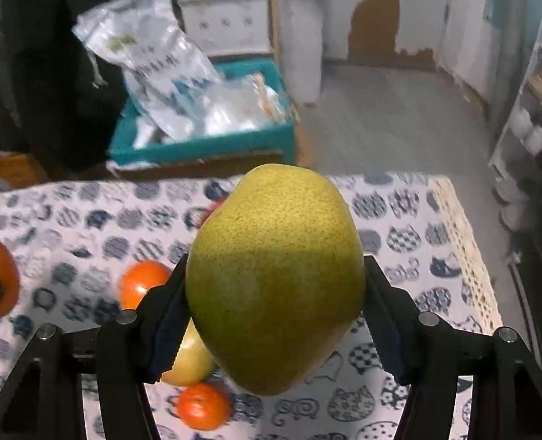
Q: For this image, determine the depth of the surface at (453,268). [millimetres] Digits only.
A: 276
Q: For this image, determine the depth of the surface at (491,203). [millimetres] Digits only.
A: 789
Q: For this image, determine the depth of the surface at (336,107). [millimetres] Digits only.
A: 1136
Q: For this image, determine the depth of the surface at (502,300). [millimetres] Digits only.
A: 595
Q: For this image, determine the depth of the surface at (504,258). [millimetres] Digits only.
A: 665
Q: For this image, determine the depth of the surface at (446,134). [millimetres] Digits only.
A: 1014
